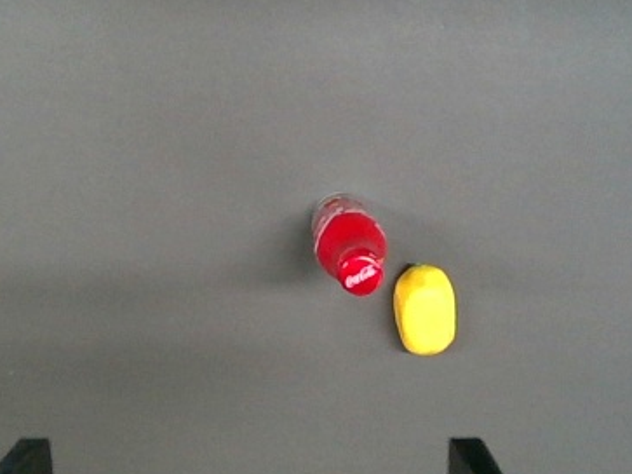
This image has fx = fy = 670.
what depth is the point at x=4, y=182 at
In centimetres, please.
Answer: Roughly 57.6 cm.
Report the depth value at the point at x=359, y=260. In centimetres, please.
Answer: Roughly 41.9 cm.
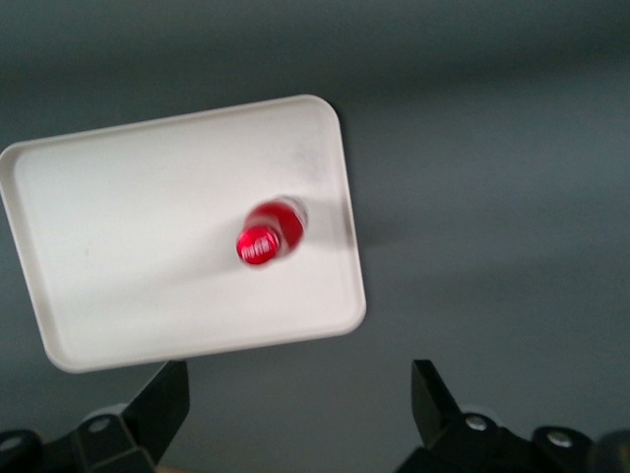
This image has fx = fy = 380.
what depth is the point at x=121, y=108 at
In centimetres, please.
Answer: Roughly 40.6 cm.
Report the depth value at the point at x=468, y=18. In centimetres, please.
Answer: Roughly 39.5 cm.
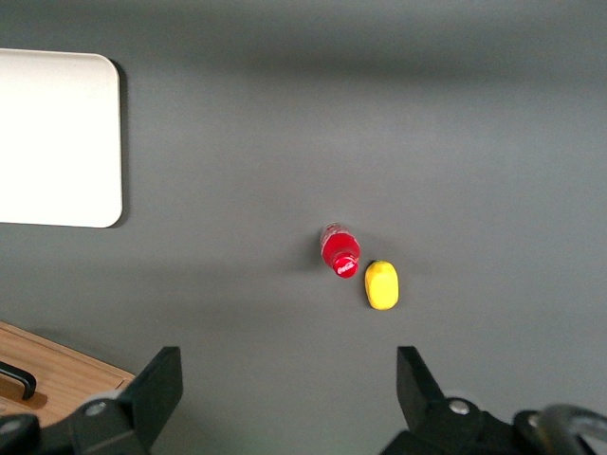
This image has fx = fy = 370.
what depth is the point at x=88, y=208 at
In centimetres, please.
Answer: Roughly 58.9 cm.
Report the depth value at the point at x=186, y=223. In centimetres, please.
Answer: Roughly 59.5 cm.
